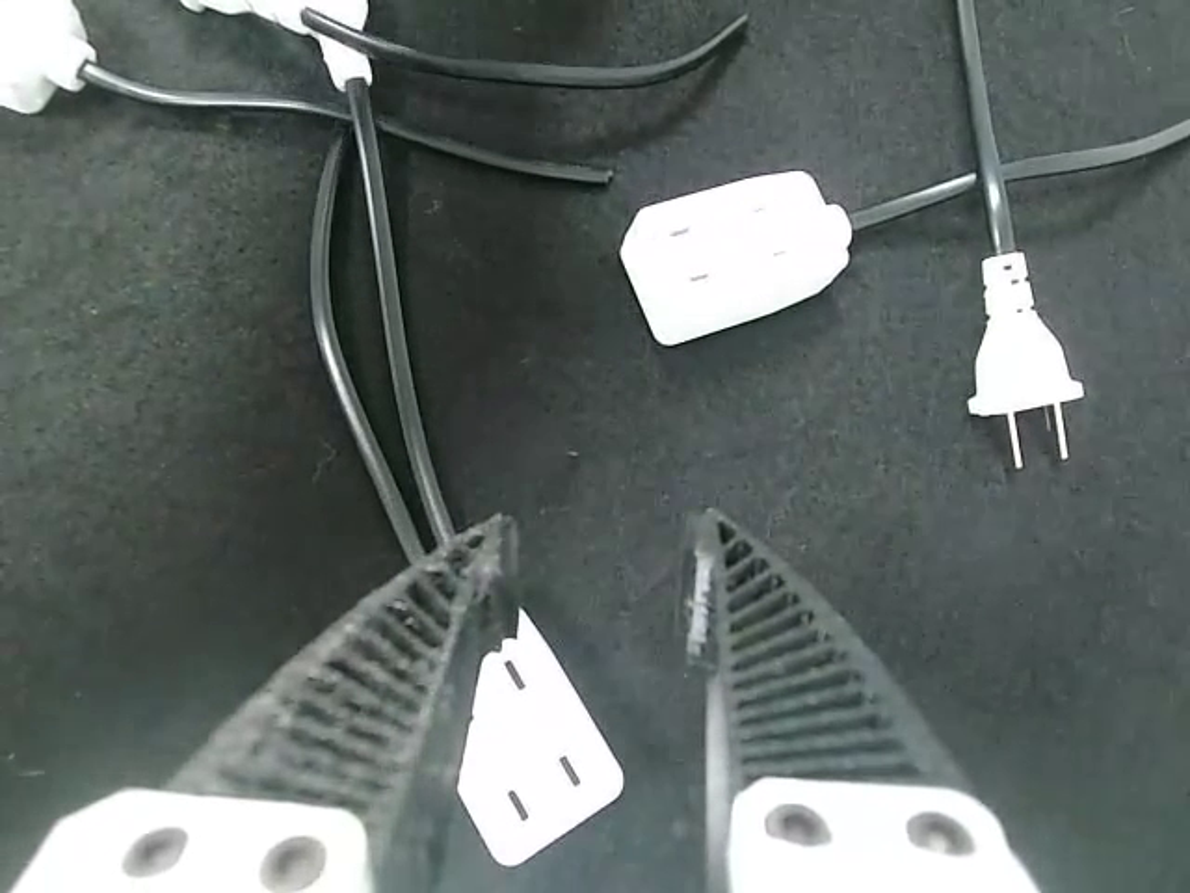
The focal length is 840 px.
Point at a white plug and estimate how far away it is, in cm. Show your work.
Position in the image: (716, 259)
Edge pixels: (632, 285), (846, 216)
Size in the image = √((846 - 632)² + (285 - 216)²) = 225 px
True size ≈ 5.5 cm
Depth = focal length × true size / size in the image = 840 × 5.5 / 225 = 20.5 cm
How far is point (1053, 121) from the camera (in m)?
0.23
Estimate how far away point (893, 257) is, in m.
0.22
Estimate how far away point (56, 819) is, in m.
0.17
